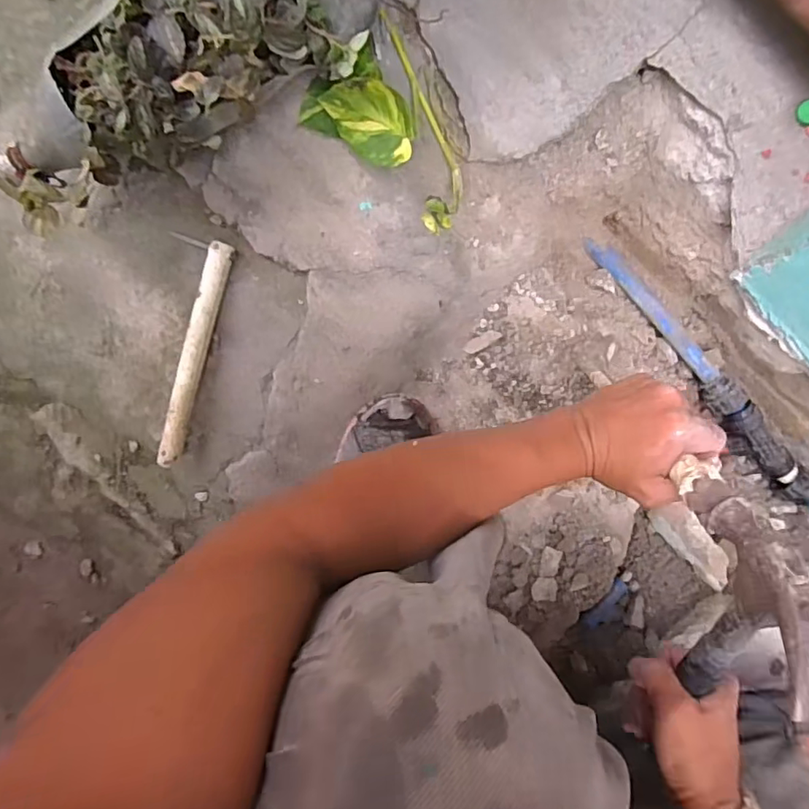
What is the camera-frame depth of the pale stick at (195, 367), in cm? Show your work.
Edges: (223, 242), (165, 467)
Actual span parallel to the image plane ≈ 22.5 cm
Span in pixels = √((223 − 165)² + (467 − 242)²) = 232 px
Focal length ≈ 560 px
Distance = focal length × actual span / span in pixels = 560 × 22.5 / 232 = 54.3 cm
